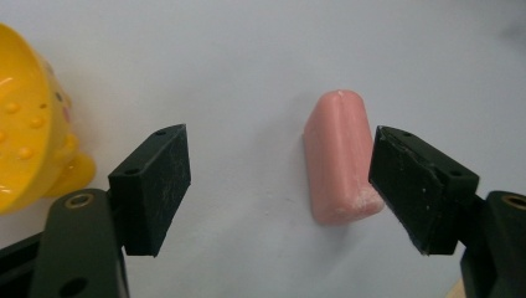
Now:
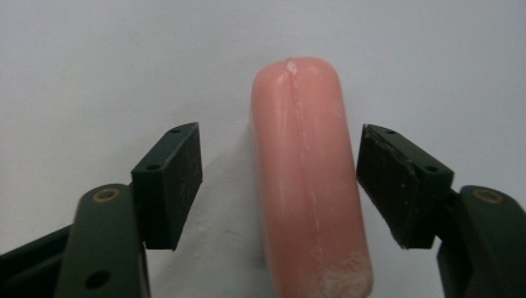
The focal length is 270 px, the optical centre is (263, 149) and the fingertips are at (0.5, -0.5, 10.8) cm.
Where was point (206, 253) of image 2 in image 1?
[273, 213]
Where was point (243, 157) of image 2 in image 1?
[298, 154]
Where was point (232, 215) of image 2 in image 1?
[291, 188]
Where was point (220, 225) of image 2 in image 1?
[282, 194]
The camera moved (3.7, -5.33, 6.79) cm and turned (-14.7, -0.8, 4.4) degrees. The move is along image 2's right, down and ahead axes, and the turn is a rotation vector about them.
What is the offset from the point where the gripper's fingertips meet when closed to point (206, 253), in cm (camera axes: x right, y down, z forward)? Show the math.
Match in image 1: (273, 213)
Lens distortion: small
Without the rotation = (273, 213) rotated by (14.7, 0.8, -4.4) degrees = (279, 142)
Parallax in y = 142 - 253 = -111 px
Pixels from centre = 142 - 149 = -7 px
Depth = (focal length × move down - pixels from centre × move ahead) / parallax = (270 × (-5.33) - (-7) × 6.79) / (-111) = (-1439.1 - (-47.53)) / (-111) = -1391.57 / (-111) = 12.5 cm
Right of the camera = (x - centre x) × depth / focal length = (206 - 263) × 12.5 / 270 = -2.6 cm
Down from the camera = (y - centre y) × depth / focal length = (253 - 149) × 12.5 / 270 = 4.8 cm
Offset = (right, down, depth) - fingertips = (-2.6, 4.8, 12.5) - (0.5, -0.5, 10.8) = (-3.1, 5.3, 1.7) cm
Between the fingers? no
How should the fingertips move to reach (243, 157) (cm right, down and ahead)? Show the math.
Match in image 1: (298, 154)
Lens distortion: small
Without the rotation = (298, 154) rotated by (14.7, 0.8, -4.4) degrees = (301, 81)
Parallax in y = 81 - 157 = -76 px
Pixels from centre = 81 - 149 = -68 px
Depth = (focal length × move down - pixels from centre × move ahead) / parallax = (270 × (-5.33) - (-68) × 6.79) / (-76) = (-1439.1 - (-461.72)) / (-76) = -977.38 / (-76) = 12.9 cm
Right of the camera = (x - centre x) × depth / focal length = (243 - 263) × 12.9 / 270 = -1.0 cm
Down from the camera = (y - centre y) × depth / focal length = (157 - 149) × 12.9 / 270 = 0.4 cm
Offset = (right, down, depth) - fingertips = (-1.0, 0.4, 12.9) - (0.5, -0.5, 10.8) = (-1.5, 0.9, 2.1) cm
Between the fingers? no
